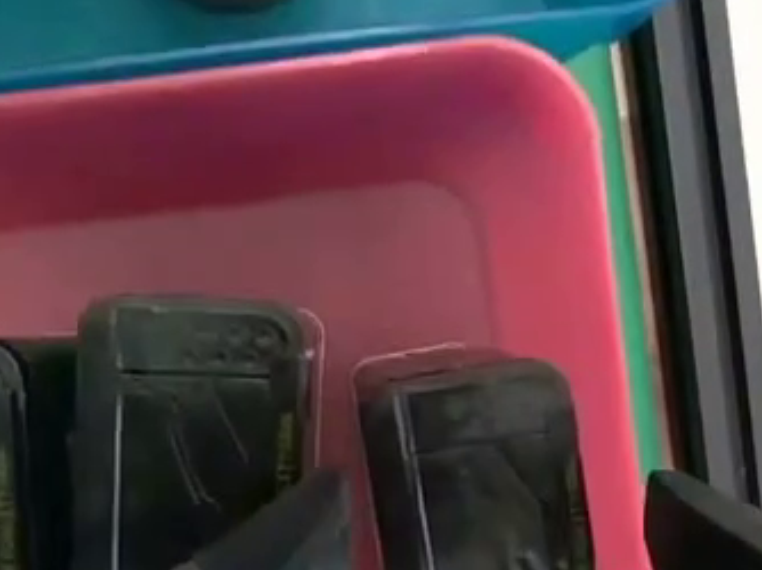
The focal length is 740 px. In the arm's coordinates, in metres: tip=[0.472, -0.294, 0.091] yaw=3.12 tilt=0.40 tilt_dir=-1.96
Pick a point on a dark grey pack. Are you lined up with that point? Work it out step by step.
Dark grey pack: pixel (482, 527)
Where the gripper would land: (500, 497)
Error right in the picture ≈ -0.003 m
Error up in the picture ≈ -0.004 m
Picture right, in the arm's axes = (cos(yaw), sin(yaw)) = (cos(3.12), sin(3.12)) = (-1.000, 0.022)
Picture up, in the arm's axes = (-sin(yaw), cos(yaw)) = (-0.022, -1.000)
Move = error right * picture right + error up * picture up = -0.003 * (-1.000, 0.022) + (-0.004) * (-0.022, -1.000) = (0.003, 0.004) m
Target = tip + move = (0.472, -0.294) + (0.003, 0.004) = (0.475, -0.290) m
Distance to move = sqrt(0.003^2 + 0.004^2) = 0.005 m
Lined up (within 0.02 m)? 0.005 < 0.02, so yes
